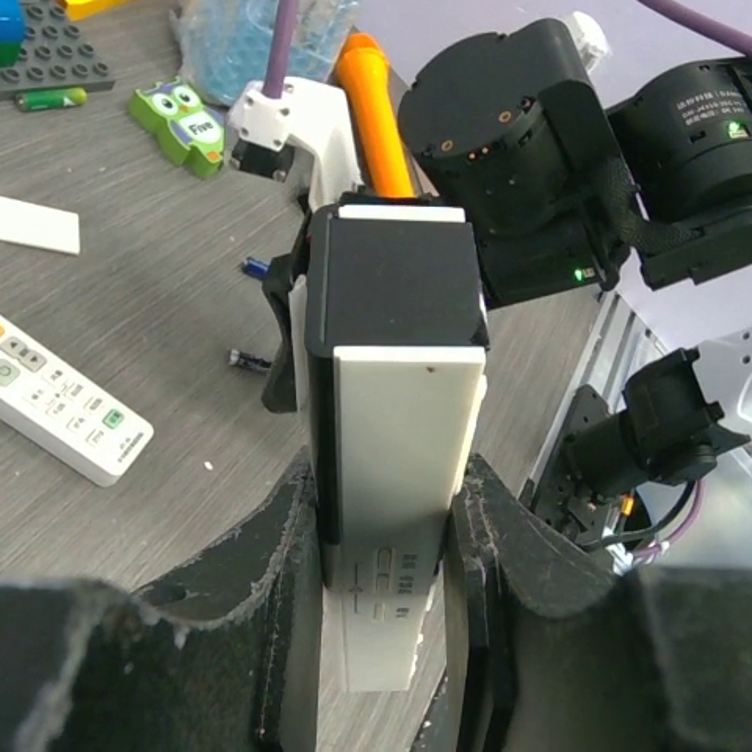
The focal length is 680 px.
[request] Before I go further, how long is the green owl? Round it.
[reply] Approx. 0.07 m
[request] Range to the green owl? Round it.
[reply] Approx. 0.47 m
